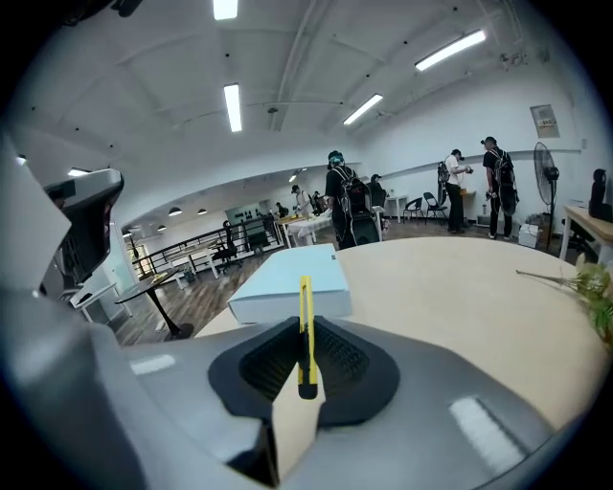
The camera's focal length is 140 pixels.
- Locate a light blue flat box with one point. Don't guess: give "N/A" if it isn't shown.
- (288,281)
